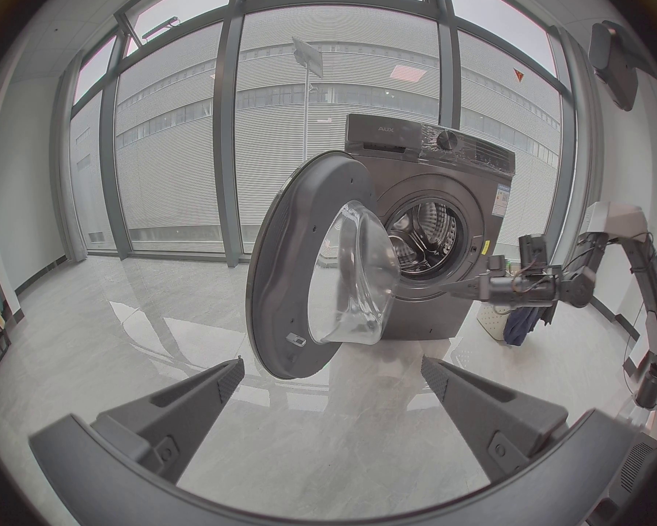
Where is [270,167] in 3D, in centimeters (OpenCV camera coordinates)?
(-39.7, -64.8, 118.8)

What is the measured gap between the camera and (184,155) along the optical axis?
1.11 m

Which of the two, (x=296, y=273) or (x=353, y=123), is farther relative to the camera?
(x=353, y=123)

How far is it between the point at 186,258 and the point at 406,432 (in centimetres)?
185.8

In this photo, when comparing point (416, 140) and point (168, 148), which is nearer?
point (416, 140)

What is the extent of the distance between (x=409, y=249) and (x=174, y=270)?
1680 millimetres

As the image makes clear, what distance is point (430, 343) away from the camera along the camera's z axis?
766mm

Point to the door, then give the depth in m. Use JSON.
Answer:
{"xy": [300, 271], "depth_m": 0.229}

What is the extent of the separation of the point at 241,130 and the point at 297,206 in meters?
1.33

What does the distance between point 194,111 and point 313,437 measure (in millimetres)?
1933

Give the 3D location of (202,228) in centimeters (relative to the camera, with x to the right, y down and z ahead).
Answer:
(-102.1, -28.4, 136.3)

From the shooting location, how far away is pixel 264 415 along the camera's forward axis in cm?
48.1

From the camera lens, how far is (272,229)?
201 millimetres

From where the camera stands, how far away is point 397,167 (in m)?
0.49

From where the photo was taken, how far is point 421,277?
0.68m

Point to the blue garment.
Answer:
(521, 325)

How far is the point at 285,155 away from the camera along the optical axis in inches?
45.28

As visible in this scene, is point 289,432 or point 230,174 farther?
point 230,174

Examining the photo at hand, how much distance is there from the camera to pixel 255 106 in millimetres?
1004
